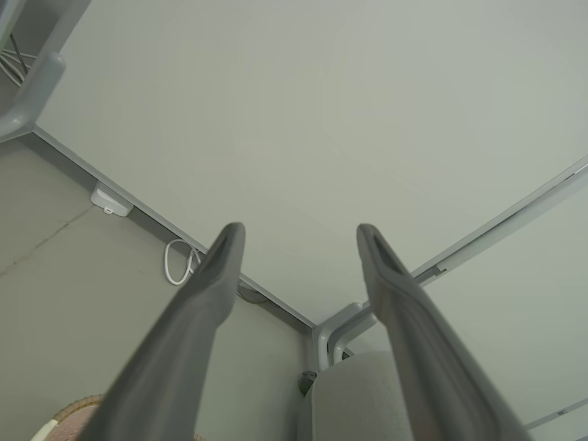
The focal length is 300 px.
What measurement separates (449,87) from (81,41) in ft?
2.46

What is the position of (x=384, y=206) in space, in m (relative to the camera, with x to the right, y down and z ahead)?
(0.234, -0.035, 0.752)

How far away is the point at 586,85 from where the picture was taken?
1.909ft

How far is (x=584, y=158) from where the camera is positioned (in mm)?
667

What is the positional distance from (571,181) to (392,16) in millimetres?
611

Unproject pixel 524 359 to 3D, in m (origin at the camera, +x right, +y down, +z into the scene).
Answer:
(0.872, 0.528, 1.067)

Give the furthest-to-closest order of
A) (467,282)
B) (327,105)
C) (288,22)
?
1. (467,282)
2. (327,105)
3. (288,22)

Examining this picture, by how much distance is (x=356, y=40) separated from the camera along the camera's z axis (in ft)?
1.85

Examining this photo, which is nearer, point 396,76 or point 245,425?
point 396,76

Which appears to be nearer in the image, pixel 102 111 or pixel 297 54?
pixel 297 54

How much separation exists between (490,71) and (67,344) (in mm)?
958

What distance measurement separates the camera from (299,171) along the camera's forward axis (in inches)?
27.84

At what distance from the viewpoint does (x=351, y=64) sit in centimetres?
58.6

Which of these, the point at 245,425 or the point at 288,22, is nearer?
the point at 288,22

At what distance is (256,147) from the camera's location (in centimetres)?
68.1

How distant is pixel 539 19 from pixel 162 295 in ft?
3.28

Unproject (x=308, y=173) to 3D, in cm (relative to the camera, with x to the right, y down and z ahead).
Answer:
(3.6, -11.3, 71.0)

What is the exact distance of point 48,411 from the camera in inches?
17.75

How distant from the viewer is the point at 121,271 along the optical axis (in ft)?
2.27

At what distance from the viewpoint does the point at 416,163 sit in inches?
27.19

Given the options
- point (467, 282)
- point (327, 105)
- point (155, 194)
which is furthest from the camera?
point (467, 282)

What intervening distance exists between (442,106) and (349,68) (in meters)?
0.22

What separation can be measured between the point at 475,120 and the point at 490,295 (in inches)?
22.69
